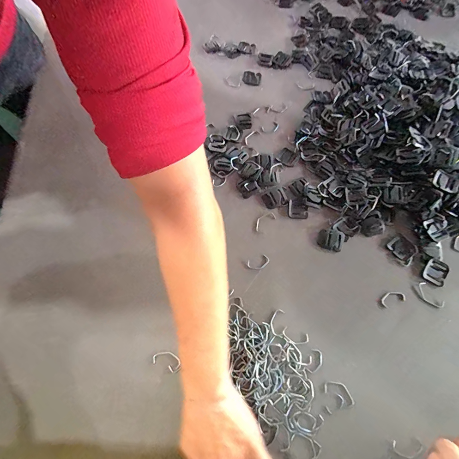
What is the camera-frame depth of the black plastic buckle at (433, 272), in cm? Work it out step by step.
Edges: (423, 267), (446, 277)
Real size parallel to the image plane ≈ 3.5 cm
Size in the image = √((446 − 423)² + (277 − 267)²) = 25 px
Focal length ≈ 270 px
Distance = focal length × real size / size in the image = 270 × 3.5 / 25 = 37.8 cm
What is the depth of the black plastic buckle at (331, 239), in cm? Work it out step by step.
Edges: (318, 233), (343, 243)
Real size parallel to the image plane ≈ 4.0 cm
Size in the image = √((343 − 318)² + (243 − 233)²) = 27 px
Distance = focal length × real size / size in the image = 270 × 4.0 / 27 = 40.0 cm
